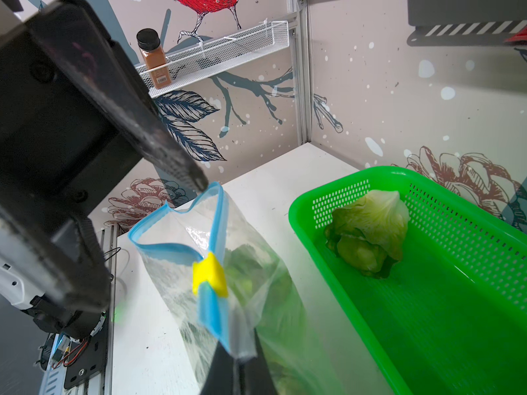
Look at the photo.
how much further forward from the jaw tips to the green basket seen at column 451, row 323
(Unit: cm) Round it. Around 16 cm forward.
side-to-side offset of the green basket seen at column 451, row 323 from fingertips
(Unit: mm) That's 318 mm right.
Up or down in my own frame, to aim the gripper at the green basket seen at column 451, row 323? It's down in the gripper's frame.
